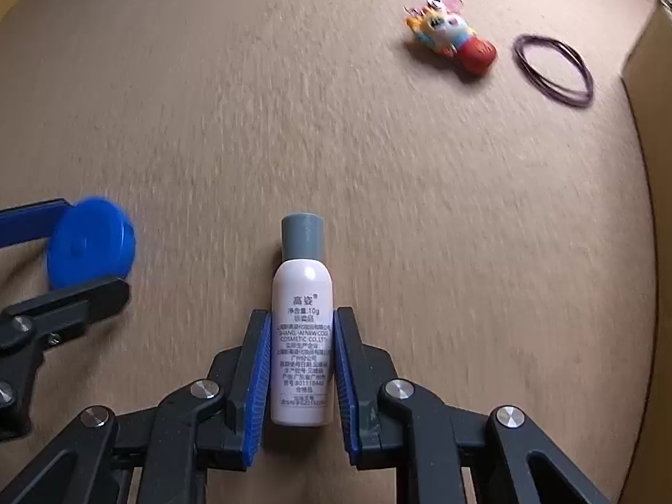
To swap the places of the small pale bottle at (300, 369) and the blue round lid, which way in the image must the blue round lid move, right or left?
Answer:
right
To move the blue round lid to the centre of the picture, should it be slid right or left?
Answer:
right
